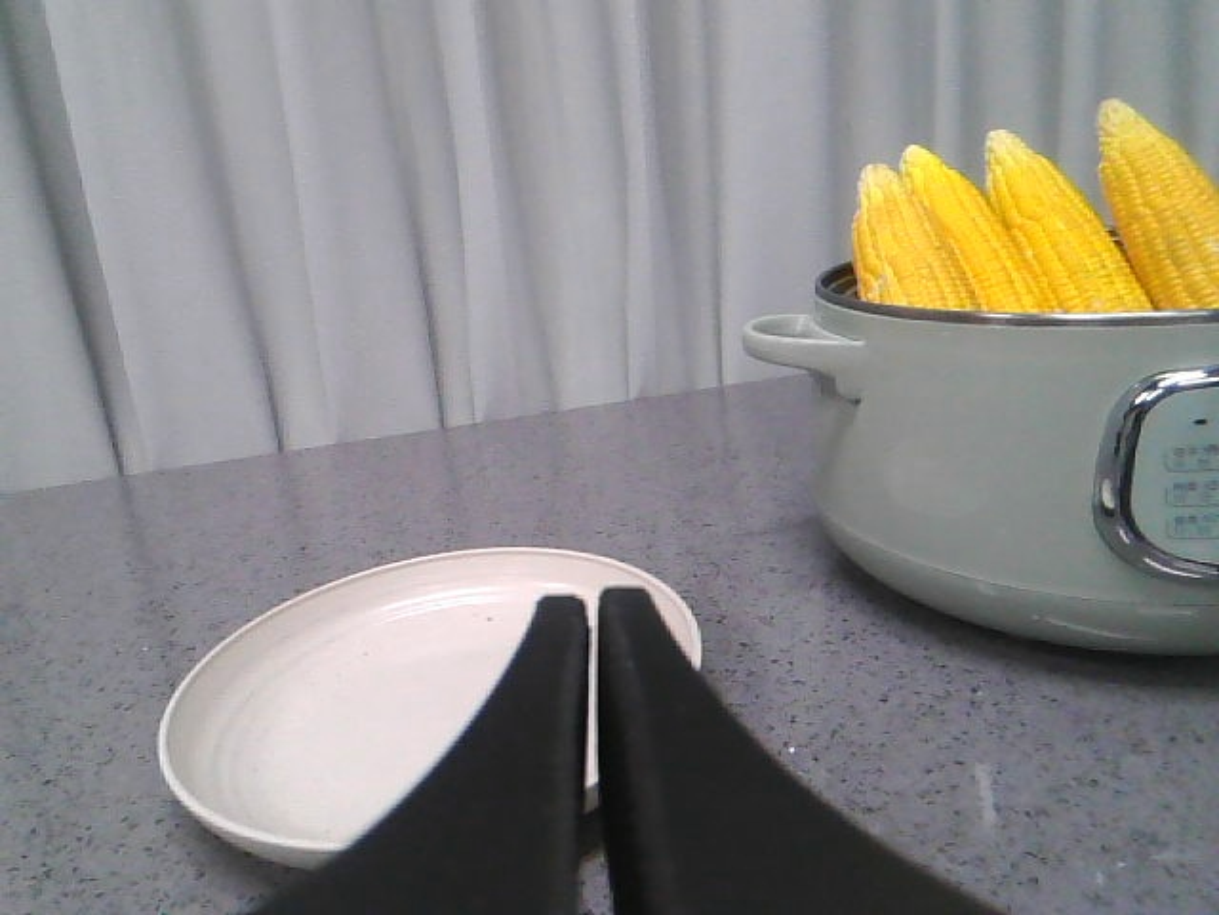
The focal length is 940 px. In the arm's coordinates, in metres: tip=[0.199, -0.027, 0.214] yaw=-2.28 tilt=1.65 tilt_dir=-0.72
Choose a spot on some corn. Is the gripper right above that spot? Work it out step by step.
Corn: at (1048, 214)
Going straight down, the gripper lands: below the image
Error right in the image ≈ 0.237 m
Error up in the image ≈ 0.371 m
Image right, in the arm's axes = (cos(yaw), sin(yaw)) = (cos(-2.28), sin(-2.28)) = (-0.651, -0.759)
Image up, in the arm's axes = (-sin(yaw), cos(yaw)) = (0.759, -0.651)
Move = error right × image right + error up × image up = 0.237 × (-0.651, -0.759) + 0.371 × (0.759, -0.651) = (0.127, -0.421) m
New position = tip + move = (0.199, -0.027) + (0.127, -0.421) = (0.326, -0.448) m
Distance to move = √(0.127² + (-0.421)²) = 0.440 m
Lined up (within 0.02 m)? 0.440 ≥ 0.02, so no
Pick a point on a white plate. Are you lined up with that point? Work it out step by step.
White plate: at (319, 713)
Going straight down, the gripper lands: below the image
Error right in the image ≈ -0.120 m
Error up in the image ≈ 0.215 m
Image right, in the arm's axes = (cos(yaw), sin(yaw)) = (cos(-2.28), sin(-2.28)) = (-0.651, -0.759)
Image up, in the arm's axes = (-sin(yaw), cos(yaw)) = (0.759, -0.651)
Move = error right × image right + error up × image up = -0.120 × (-0.651, -0.759) + 0.215 × (0.759, -0.651) = (0.241, -0.049) m
New position = tip + move = (0.199, -0.027) + (0.241, -0.049) = (0.440, -0.076) m
Distance to move = √(0.241² + (-0.049)²) = 0.246 m
Lined up (within 0.02 m)? 0.246 ≥ 0.02, so no
